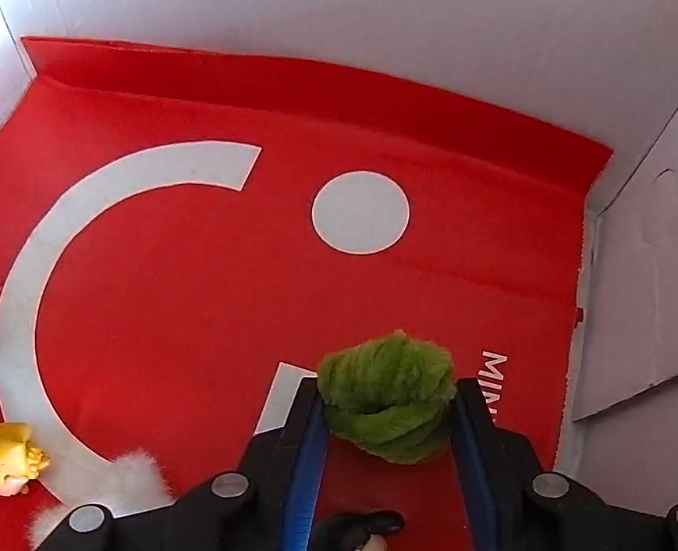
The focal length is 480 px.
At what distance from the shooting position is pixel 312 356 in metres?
0.139

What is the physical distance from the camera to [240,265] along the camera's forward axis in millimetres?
152

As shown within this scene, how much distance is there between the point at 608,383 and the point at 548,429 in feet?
0.072

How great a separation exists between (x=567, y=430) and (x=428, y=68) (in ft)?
0.392

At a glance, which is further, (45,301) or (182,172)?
(182,172)

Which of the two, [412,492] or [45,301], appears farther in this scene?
[45,301]

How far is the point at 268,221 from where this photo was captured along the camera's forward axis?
0.522 feet

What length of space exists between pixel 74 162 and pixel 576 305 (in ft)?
0.638

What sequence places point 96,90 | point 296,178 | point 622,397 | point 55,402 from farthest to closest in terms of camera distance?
point 96,90, point 296,178, point 55,402, point 622,397

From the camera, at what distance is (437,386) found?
100 mm

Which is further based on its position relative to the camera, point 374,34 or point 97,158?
point 97,158

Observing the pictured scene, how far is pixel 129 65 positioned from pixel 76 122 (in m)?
0.035

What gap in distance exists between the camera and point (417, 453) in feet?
0.345

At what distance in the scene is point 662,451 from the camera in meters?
0.085

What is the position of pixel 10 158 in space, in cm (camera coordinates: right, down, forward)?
(-14.8, -5.1, 17.4)

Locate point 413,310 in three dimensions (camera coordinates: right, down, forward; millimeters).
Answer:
(22, 10, 144)

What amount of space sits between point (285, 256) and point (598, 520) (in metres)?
0.117

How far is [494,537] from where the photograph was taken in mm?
69

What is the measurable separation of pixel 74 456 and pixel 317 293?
92 millimetres

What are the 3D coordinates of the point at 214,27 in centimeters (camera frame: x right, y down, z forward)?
(-4.6, -8.7, 15.2)

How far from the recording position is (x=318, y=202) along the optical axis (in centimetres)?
16.1

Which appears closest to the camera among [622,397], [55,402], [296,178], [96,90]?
[622,397]

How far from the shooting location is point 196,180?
0.546ft
